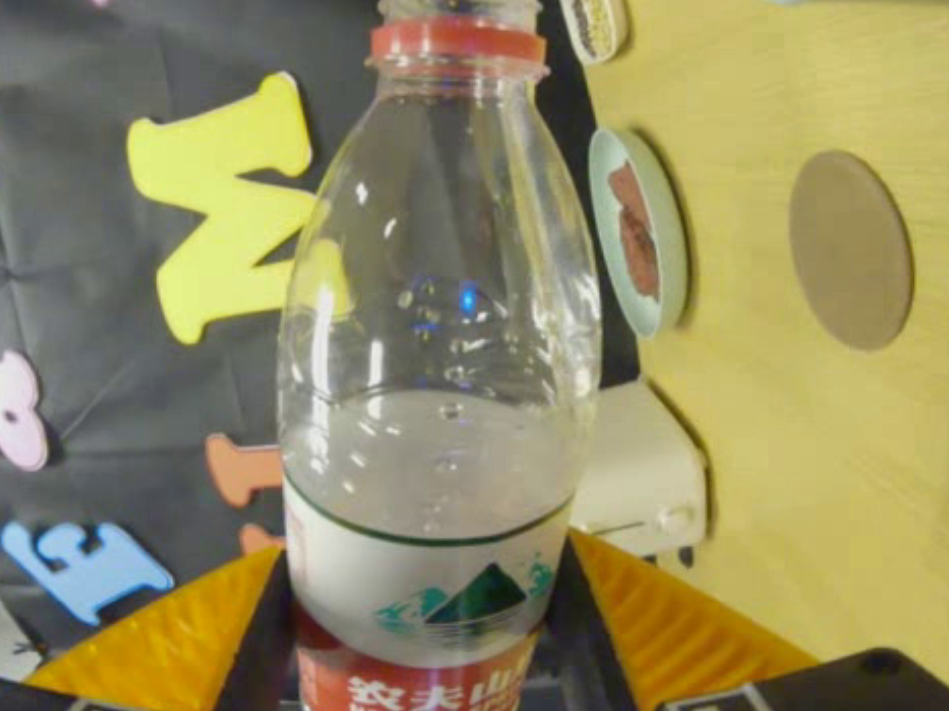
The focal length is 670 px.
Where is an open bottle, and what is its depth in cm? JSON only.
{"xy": [429, 382], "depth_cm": 9.4}
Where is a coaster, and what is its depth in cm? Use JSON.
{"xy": [850, 248], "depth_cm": 26.3}
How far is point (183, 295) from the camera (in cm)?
89.3
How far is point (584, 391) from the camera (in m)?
0.104
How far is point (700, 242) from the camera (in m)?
0.471
